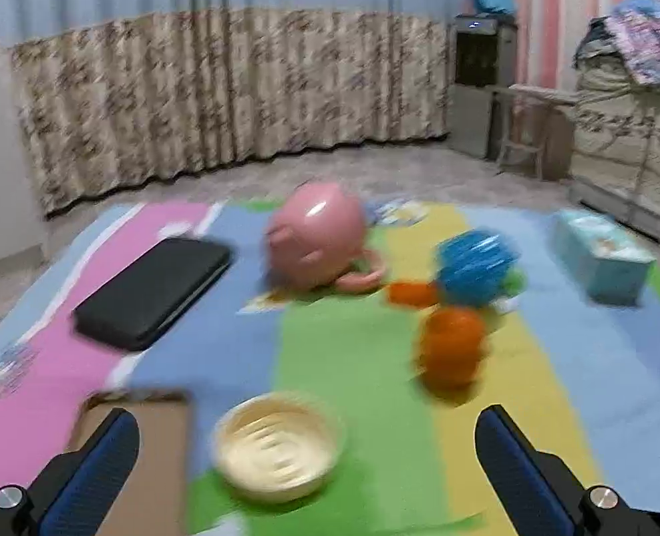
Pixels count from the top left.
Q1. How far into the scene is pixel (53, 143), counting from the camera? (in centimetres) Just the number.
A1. 166.8

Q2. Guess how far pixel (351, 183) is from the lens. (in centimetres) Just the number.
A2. 210.4

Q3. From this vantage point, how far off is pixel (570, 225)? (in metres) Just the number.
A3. 0.374

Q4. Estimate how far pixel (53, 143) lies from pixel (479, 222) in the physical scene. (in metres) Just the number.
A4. 2.049

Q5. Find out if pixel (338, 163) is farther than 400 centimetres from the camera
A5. No

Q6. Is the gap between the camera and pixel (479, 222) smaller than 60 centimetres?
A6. Yes

